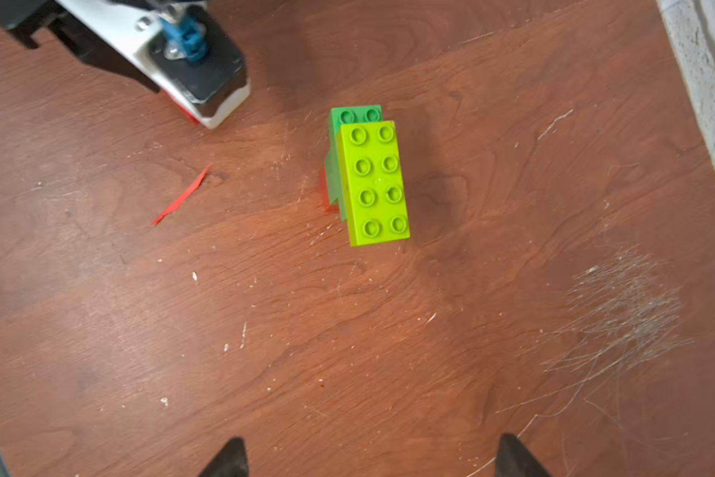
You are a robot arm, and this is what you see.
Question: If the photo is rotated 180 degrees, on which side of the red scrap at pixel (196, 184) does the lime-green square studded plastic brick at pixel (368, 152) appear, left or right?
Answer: left

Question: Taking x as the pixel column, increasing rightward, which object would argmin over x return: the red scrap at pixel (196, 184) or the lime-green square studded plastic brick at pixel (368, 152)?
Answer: the red scrap

